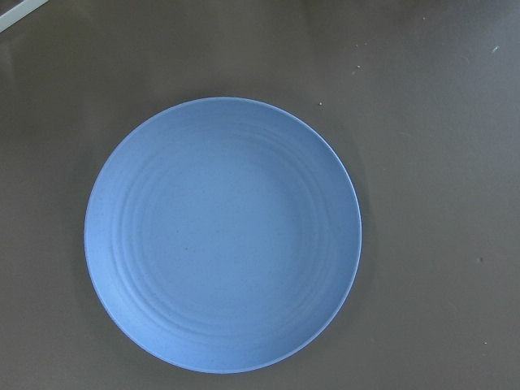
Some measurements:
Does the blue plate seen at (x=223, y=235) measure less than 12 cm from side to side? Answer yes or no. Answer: no
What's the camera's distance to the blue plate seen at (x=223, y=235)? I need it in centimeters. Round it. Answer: 33 cm
